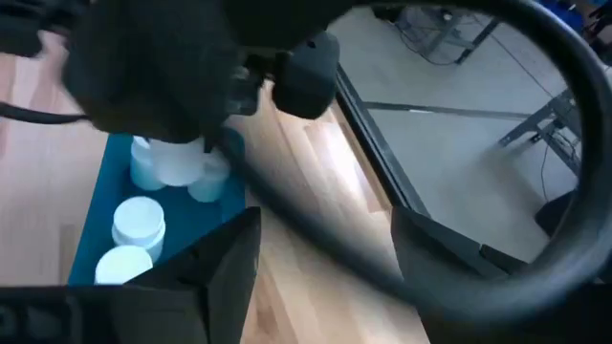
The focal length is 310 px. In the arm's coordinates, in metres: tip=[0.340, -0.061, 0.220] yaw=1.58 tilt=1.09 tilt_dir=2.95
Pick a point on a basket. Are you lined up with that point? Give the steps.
Basket: pixel (97, 225)
Going straight down, the gripper lands: below the image
Offset right in the image ≈ -0.122 m
Offset up in the image ≈ 0.070 m
Image right, in the arm's axes = (cos(yaw), sin(yaw)) = (cos(1.58), sin(1.58)) = (-0.009, 1.000)
Image up, in the arm's axes = (-sin(yaw), cos(yaw)) = (-1.000, -0.009)
Move = offset right × image right + offset up × image up = -0.122 × (-0.009, 1.000) + 0.070 × (-1.000, -0.009) = (-0.069, -0.123) m
Goal = tip + move = (0.340, -0.061) + (-0.069, -0.123) = (0.271, -0.184) m
Distance to move = √((-0.069)² + (-0.123)²) = 0.141 m
Lined up (within 0.02 m)? 0.141 ≥ 0.02, so no
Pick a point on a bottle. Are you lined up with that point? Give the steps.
Bottle: pixel (173, 162)
Going straight down, the gripper lands: below the image
Offset right in the image ≈ -0.072 m
Offset up in the image ≈ 0.097 m
Image right, in the arm's axes = (cos(yaw), sin(yaw)) = (cos(1.58), sin(1.58)) = (-0.009, 1.000)
Image up, in the arm's axes = (-sin(yaw), cos(yaw)) = (-1.000, -0.009)
Move = offset right × image right + offset up × image up = -0.072 × (-0.009, 1.000) + 0.097 × (-1.000, -0.009) = (-0.096, -0.073) m
Goal = tip + move = (0.340, -0.061) + (-0.096, -0.073) = (0.244, -0.134) m
Distance to move = √((-0.096)² + (-0.073)²) = 0.121 m
Lined up (within 0.02 m)? 0.121 ≥ 0.02, so no
